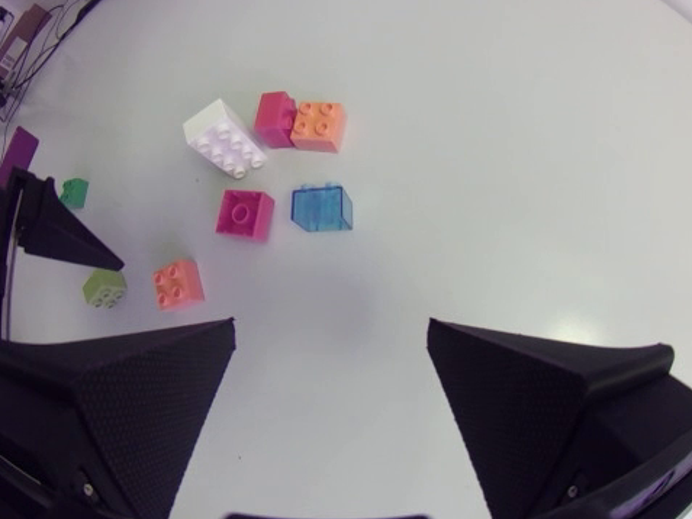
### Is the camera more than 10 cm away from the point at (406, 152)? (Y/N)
Y.

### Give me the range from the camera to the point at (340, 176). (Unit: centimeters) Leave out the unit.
22.2

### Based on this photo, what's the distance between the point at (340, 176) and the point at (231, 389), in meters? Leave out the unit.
0.171

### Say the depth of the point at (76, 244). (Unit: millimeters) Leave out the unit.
156

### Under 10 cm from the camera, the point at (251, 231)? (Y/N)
N.

